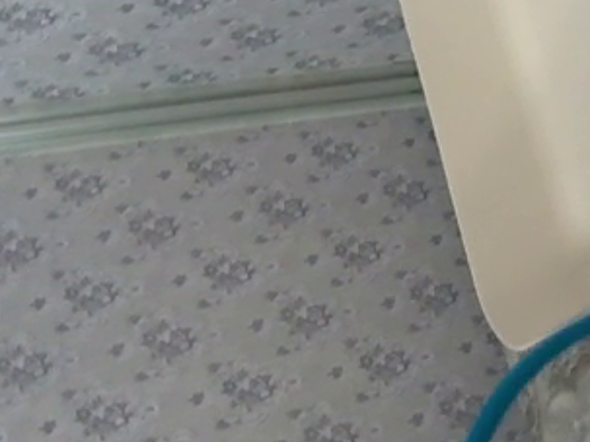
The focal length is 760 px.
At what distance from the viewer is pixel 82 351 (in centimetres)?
70.9

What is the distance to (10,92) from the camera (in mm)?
755

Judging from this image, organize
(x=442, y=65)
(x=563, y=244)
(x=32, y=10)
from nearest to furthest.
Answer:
(x=563, y=244)
(x=442, y=65)
(x=32, y=10)

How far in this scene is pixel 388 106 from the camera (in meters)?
0.831

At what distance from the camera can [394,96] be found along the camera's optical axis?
0.828 metres

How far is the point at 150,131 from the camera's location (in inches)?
31.53

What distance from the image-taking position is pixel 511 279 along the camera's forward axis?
47.0cm

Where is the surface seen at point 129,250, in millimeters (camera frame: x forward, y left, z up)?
(752, 158, -29)

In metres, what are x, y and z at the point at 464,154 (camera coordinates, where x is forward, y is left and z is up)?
(0.499, -0.113, 0.044)

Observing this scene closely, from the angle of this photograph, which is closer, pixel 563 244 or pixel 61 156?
pixel 563 244

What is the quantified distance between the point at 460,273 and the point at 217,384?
0.863 ft

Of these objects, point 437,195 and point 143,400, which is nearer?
point 143,400

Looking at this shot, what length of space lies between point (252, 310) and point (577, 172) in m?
0.358

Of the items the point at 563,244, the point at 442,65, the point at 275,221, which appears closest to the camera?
the point at 563,244

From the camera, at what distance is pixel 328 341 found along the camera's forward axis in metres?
0.722

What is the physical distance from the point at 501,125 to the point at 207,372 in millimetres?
359

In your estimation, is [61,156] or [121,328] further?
[61,156]

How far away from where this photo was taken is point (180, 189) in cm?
78.1

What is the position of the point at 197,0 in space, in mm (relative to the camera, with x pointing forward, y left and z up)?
(685, 84, 192)

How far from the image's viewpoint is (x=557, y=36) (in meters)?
0.478

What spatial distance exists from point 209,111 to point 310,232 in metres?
0.166

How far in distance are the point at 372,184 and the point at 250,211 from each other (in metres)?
0.131

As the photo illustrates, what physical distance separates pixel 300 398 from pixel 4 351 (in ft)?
0.886
